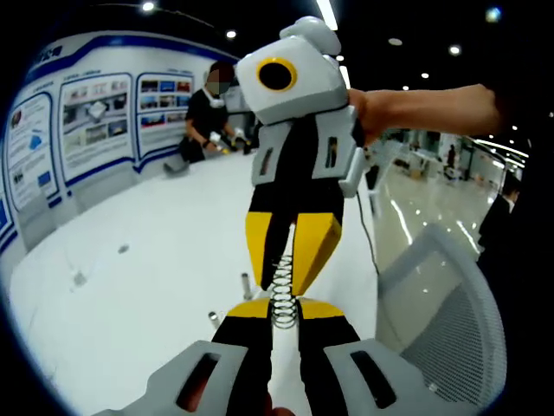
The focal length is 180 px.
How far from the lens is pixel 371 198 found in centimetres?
97.7

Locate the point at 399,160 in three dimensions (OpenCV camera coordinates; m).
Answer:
(3.618, -1.557, 4.565)

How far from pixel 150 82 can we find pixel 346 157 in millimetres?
2526

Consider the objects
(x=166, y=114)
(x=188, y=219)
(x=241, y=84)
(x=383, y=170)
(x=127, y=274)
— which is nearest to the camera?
(x=241, y=84)

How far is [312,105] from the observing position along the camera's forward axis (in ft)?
0.377

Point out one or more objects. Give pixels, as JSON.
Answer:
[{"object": "spring", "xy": [283, 295]}]

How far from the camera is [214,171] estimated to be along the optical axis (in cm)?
101.5

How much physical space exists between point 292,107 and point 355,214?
0.520 metres

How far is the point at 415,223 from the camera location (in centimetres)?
202.5

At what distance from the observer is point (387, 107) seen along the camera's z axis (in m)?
0.156

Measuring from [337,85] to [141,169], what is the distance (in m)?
2.416

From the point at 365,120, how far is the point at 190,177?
3.157 ft

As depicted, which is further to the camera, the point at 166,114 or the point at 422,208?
the point at 422,208

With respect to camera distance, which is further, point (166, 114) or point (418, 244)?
point (166, 114)

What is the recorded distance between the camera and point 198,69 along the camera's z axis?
192.4cm

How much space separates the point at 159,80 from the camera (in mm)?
1461

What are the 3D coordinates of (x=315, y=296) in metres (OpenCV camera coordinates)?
(0.062, 0.147, 0.293)

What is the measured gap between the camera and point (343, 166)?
0.099 metres
